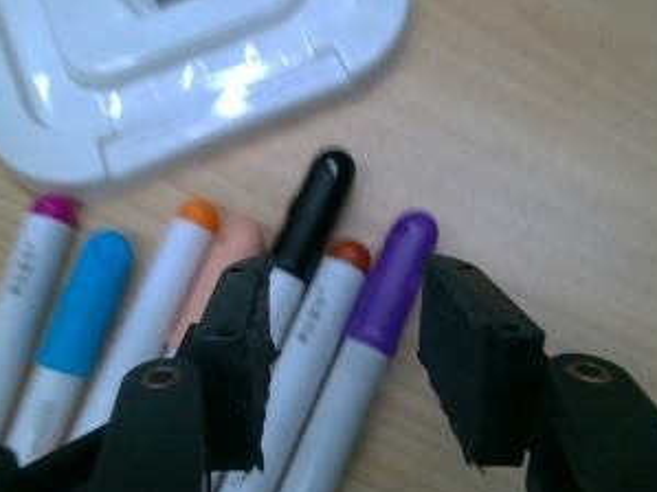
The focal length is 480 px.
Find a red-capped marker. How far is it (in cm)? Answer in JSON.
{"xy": [350, 258], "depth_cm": 15.3}
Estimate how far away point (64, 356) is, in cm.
14.9
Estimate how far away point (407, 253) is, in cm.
15.1
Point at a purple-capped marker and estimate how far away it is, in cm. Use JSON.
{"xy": [398, 271], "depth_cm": 15.0}
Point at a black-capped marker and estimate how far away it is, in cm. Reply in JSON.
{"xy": [319, 198], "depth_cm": 15.6}
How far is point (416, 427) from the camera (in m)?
0.15
